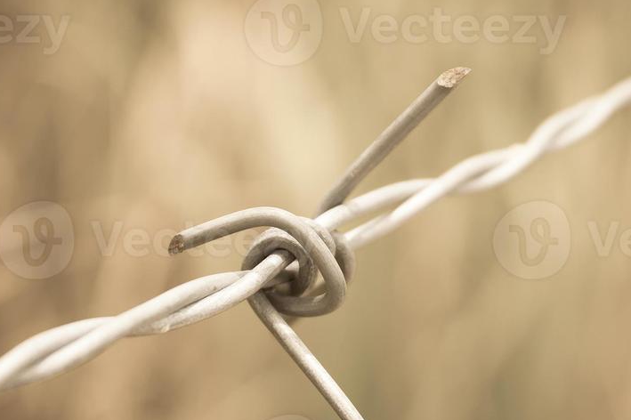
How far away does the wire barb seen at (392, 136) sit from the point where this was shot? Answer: Approximately 0.076m.
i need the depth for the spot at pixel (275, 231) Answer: It's roughly 0.078m from the lens.
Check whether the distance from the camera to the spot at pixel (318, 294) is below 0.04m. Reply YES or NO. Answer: NO.
